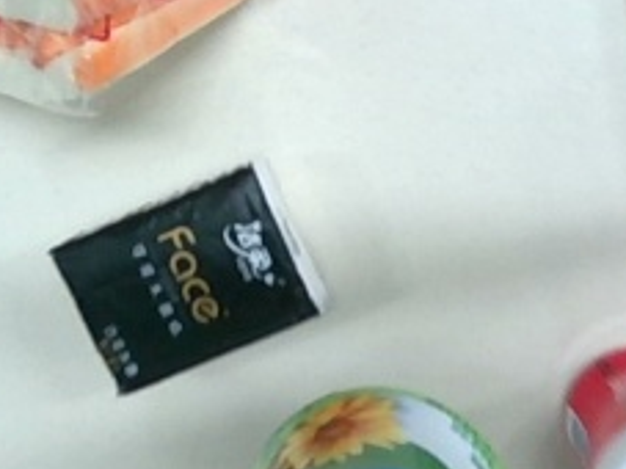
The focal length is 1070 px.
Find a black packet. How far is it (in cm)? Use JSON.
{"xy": [197, 274], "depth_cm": 33.8}
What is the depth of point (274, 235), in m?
0.337
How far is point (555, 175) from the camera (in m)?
0.361
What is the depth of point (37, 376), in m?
0.378
